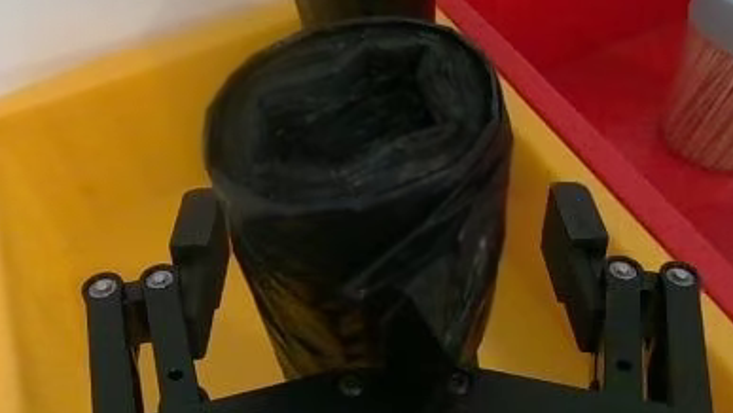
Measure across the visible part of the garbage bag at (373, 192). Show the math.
Physical size ≈ 4.6 cm
Edges: (225, 203), (506, 184)
Size in the image = √((506 − 225)² + (203 − 184)²) = 282 px
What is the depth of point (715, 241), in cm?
29.5
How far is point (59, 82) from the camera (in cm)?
27.6
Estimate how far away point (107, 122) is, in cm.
28.3
